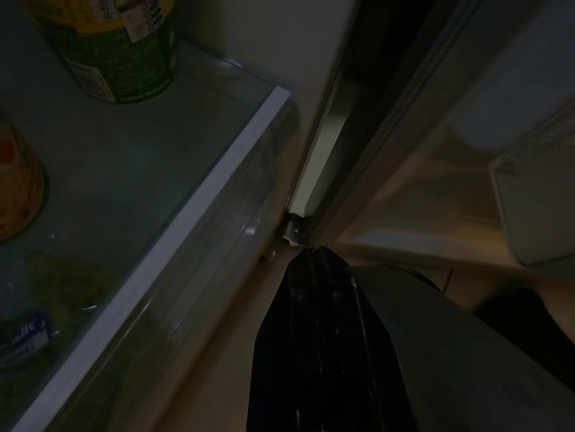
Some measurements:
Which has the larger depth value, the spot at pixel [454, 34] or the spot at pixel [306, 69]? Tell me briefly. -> The spot at pixel [306, 69] lies farther out.
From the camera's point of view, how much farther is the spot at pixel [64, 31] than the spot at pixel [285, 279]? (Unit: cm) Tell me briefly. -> Roughly 7.0 centimetres farther from the camera.
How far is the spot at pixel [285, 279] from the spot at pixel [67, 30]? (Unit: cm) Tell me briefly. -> roughly 15.6 centimetres
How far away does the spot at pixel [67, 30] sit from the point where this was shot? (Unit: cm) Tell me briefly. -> 16.0 centimetres.
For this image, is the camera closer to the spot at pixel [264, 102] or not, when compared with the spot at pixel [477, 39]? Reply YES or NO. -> NO
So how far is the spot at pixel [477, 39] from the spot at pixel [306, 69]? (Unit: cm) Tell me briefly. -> Somewhere around 10.5 centimetres.
